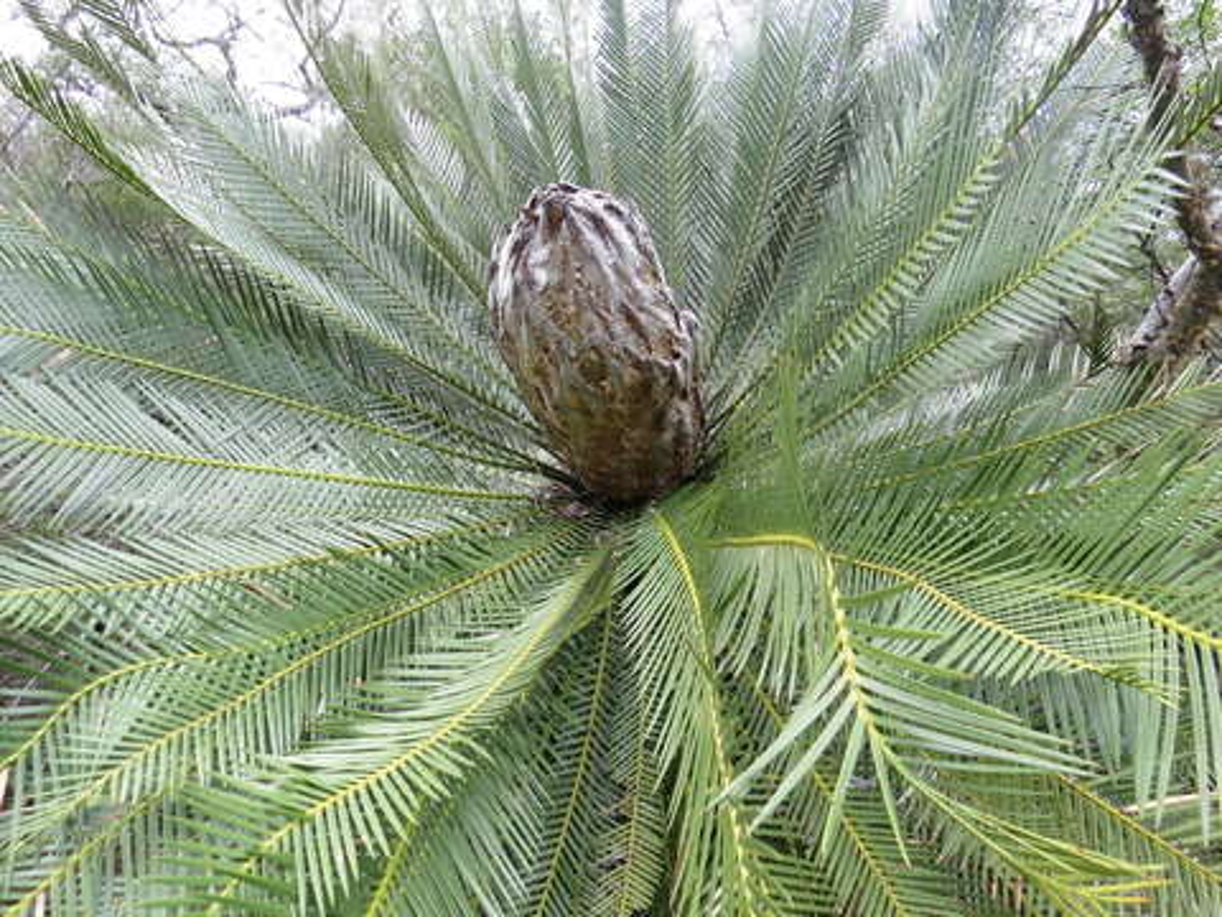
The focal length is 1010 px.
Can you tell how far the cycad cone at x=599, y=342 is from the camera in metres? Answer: 0.914 m
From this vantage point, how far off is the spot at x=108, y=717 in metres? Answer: 0.655 m
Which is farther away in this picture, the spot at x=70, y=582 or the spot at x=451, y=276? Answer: the spot at x=451, y=276
